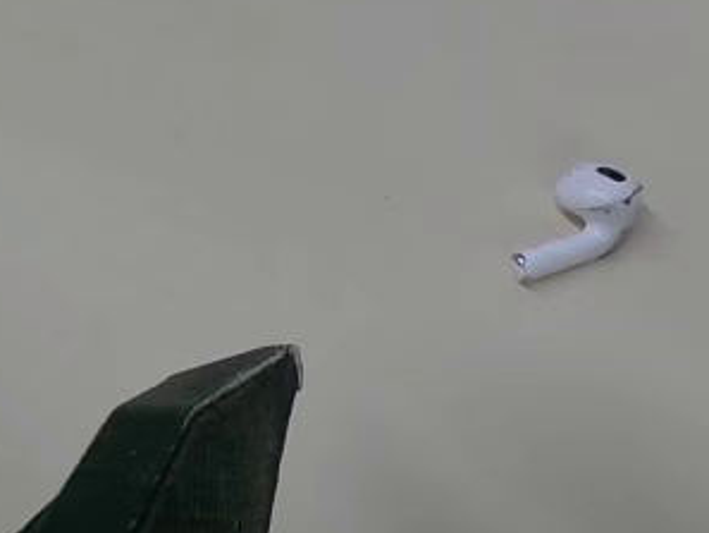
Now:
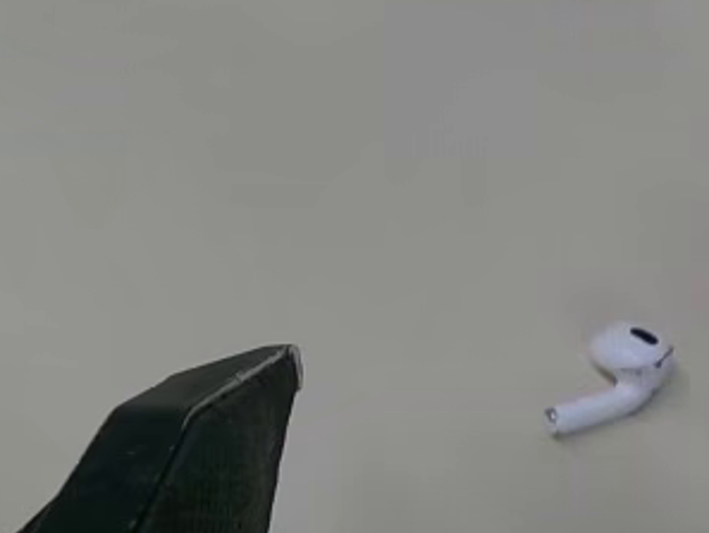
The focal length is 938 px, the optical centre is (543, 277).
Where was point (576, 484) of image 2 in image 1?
[548, 326]
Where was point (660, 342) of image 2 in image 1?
[627, 180]
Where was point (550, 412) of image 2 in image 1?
[517, 257]
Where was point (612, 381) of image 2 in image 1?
[580, 223]
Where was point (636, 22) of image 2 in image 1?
out of view
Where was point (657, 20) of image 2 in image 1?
out of view
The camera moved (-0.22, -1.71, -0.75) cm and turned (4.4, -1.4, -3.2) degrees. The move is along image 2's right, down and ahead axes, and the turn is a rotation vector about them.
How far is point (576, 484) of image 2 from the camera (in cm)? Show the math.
In image 1: (548, 326)
Lens distortion: small
Without the rotation = (548, 326) rotated by (-4.4, 1.4, 3.2) degrees = (566, 400)
Parallax in y = 400 - 484 = -84 px
Pixels from centre = 400 - 277 = 123 px
Depth = (focal length * move down - pixels from centre * move ahead) / parallax = (938 * (-1.71) - 123 * (-0.75)) / (-84) = (-1603.98 - (-92.25)) / (-84) = -1511.73 / (-84) = 18.0 cm
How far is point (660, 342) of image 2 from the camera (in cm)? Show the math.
In image 1: (627, 180)
Lens distortion: small
Without the rotation = (627, 180) rotated by (-4.4, 1.4, 3.2) degrees = (653, 258)
Parallax in y = 258 - 342 = -84 px
Pixels from centre = 258 - 277 = -19 px
Depth = (focal length * move down - pixels from centre * move ahead) / parallax = (938 * (-1.71) - (-19) * (-0.75)) / (-84) = (-1603.98 - 14.25) / (-84) = -1618.23 / (-84) = 19.3 cm
